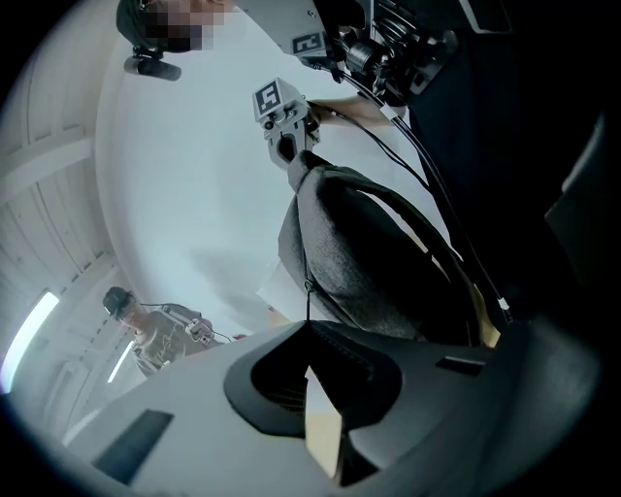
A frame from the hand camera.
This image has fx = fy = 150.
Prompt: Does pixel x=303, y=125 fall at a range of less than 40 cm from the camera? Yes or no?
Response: yes

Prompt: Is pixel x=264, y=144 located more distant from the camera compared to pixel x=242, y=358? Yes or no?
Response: yes

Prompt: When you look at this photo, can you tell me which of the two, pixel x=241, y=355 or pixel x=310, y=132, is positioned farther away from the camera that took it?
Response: pixel x=310, y=132

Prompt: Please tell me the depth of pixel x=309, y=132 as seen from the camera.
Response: 21.1 cm

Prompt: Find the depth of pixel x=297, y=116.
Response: 19.2 cm

